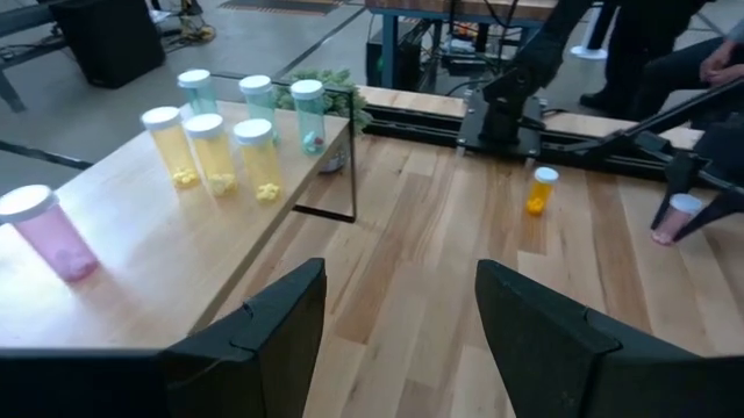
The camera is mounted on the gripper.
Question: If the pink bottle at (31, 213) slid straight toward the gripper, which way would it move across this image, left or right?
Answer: right

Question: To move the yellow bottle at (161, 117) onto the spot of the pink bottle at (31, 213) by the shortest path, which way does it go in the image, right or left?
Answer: left

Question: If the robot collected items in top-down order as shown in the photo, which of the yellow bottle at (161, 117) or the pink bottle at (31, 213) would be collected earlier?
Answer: the yellow bottle

